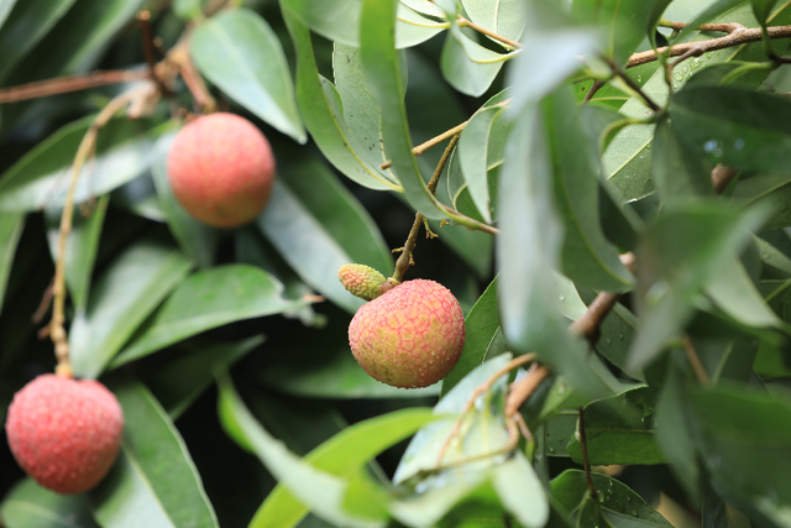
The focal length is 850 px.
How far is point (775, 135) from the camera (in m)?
0.21
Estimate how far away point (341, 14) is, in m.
0.24
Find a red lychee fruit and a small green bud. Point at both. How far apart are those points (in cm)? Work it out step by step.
Red lychee fruit: pixel (409, 334), depth ≈ 25.1 cm
Small green bud: pixel (363, 281), depth ≈ 26.9 cm
Gap in the image plane ≈ 2.1 cm
Depth gap = 26.9 - 25.1 = 1.8 cm
Straight-line distance = sqrt(gap in the image plane^2 + depth gap^2) = sqrt(2.1^2 + 1.8^2) = 2.8 cm
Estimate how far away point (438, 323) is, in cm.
25.3
